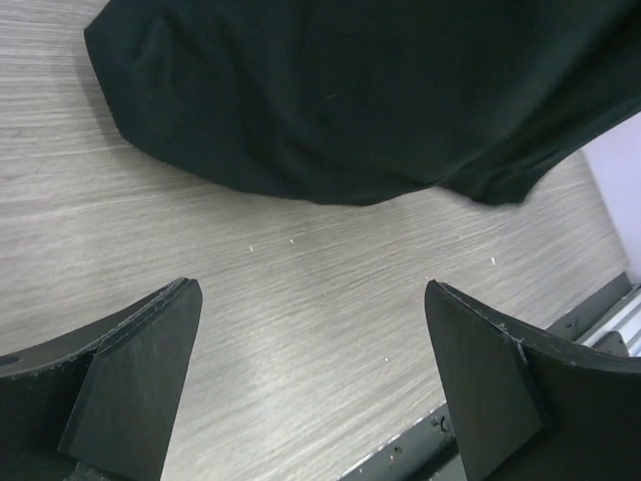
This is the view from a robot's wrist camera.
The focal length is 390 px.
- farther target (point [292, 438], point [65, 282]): Point [292, 438].
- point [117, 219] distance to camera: 9.6 in.
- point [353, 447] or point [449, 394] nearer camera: Point [449, 394].
